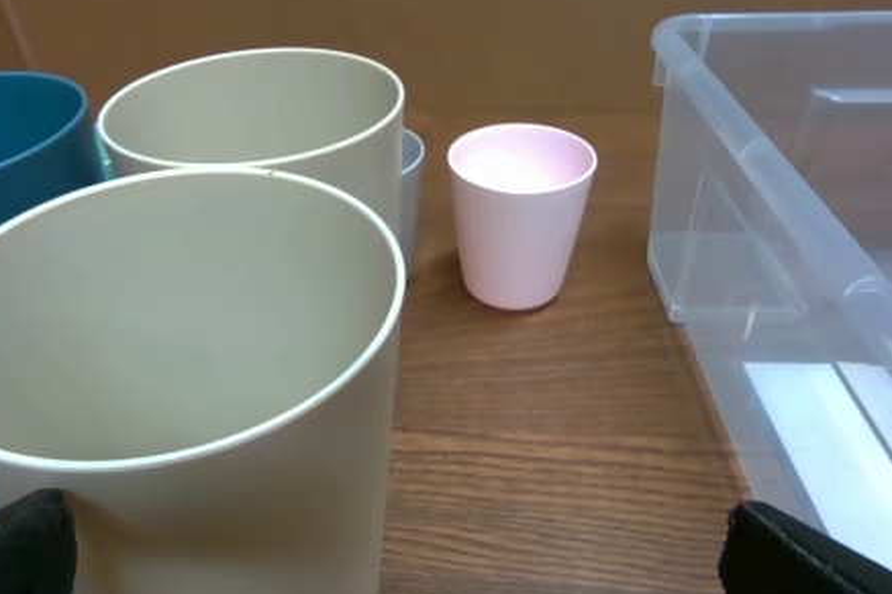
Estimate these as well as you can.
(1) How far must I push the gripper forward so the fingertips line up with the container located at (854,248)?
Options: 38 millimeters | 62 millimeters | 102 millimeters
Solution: 102 millimeters
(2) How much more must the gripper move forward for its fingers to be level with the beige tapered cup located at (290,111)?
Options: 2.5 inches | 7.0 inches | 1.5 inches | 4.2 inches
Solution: 7.0 inches
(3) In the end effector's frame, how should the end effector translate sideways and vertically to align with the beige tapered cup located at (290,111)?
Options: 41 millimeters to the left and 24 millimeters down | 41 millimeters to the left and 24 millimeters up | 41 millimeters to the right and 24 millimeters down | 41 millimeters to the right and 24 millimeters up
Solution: 41 millimeters to the left and 24 millimeters up
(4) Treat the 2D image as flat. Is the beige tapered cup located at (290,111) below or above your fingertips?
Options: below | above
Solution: above
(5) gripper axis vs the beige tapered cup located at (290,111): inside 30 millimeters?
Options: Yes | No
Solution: No
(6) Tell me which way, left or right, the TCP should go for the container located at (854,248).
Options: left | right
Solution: right
